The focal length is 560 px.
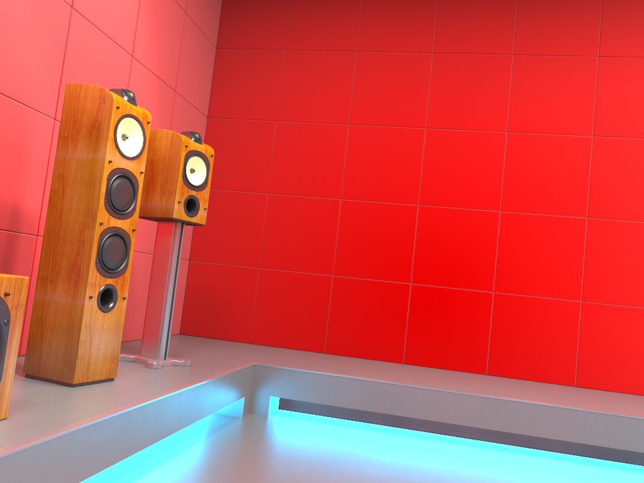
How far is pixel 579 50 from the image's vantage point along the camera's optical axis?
3445 mm

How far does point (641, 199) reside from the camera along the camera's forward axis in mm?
3288

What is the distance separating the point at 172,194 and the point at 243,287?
1.38 meters

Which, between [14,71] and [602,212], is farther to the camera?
[602,212]

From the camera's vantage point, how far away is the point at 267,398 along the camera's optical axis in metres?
2.78

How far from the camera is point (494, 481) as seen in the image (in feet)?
7.01

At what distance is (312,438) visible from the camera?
8.08ft

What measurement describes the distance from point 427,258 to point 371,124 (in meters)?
0.94

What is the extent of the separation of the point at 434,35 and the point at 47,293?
2.84 metres

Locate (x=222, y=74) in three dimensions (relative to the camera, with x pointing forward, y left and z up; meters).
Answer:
(3.89, 0.69, 1.16)

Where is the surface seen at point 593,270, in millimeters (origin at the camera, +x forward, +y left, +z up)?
(3300, -1606, -173)

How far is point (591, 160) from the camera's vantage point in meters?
3.37

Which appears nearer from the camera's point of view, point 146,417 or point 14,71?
point 146,417

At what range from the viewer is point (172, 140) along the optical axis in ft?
8.10

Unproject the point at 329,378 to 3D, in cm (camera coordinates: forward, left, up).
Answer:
(274, -4, -67)

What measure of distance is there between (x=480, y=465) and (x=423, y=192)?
174cm

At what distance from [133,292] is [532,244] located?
7.74 feet

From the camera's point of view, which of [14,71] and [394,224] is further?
[394,224]

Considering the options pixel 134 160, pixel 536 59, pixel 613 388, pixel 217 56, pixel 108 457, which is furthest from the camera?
pixel 217 56

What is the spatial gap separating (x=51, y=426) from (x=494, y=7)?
135 inches

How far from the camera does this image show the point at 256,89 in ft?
12.6

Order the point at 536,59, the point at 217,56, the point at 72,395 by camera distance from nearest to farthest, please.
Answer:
the point at 72,395 < the point at 536,59 < the point at 217,56

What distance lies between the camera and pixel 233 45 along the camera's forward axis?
3896 mm
